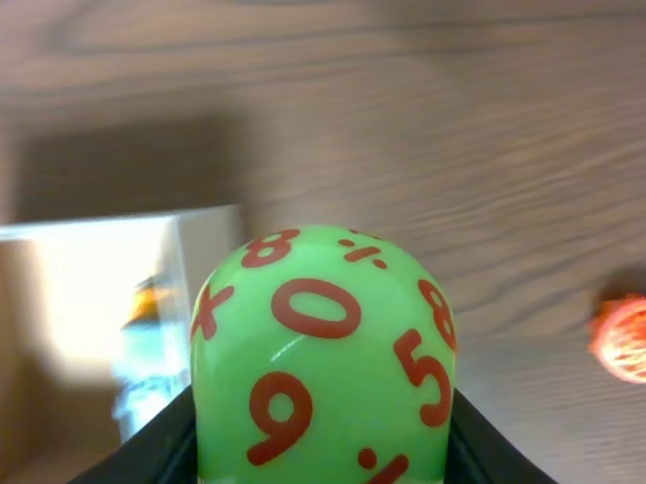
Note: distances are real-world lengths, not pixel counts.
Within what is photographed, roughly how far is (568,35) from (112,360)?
39.1cm

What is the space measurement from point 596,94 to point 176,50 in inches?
10.88

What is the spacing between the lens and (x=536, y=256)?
28.9cm

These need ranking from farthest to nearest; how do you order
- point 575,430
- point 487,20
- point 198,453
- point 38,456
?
point 38,456 → point 575,430 → point 487,20 → point 198,453

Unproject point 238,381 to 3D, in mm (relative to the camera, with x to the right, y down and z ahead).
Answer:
(-12, 20, 64)

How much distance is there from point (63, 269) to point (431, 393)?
341 mm

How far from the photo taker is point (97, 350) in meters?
0.337

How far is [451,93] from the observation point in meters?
0.281

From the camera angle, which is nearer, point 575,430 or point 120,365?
point 575,430

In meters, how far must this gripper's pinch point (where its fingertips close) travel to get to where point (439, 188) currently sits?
0.222

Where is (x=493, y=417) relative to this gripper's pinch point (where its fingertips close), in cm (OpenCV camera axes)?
(12.1, 9.0, 21.3)

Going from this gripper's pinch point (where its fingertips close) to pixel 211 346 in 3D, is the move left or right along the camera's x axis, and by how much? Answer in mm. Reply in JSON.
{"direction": "left", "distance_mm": 17}

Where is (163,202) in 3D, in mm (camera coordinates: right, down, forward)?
(-116, -29, 316)

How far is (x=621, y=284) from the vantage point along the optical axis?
284 mm

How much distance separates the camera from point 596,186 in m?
0.278

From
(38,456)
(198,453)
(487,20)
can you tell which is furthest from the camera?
(38,456)

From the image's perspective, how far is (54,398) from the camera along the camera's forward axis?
1.141ft

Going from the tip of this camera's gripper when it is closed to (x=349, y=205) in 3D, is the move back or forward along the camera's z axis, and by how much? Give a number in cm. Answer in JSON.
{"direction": "forward", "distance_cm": 20.5}

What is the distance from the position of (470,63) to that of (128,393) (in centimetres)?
29.3

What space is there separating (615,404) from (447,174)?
0.195m

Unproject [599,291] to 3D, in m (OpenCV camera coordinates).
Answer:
(0.182, 0.032, 0.287)

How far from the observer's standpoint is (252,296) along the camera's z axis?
0.071 meters

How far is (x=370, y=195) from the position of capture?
0.974ft

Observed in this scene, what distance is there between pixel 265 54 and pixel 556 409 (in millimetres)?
314

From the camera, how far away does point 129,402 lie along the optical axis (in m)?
0.257

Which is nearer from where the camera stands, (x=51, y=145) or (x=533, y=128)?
(x=533, y=128)

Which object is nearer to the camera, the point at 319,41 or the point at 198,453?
the point at 198,453
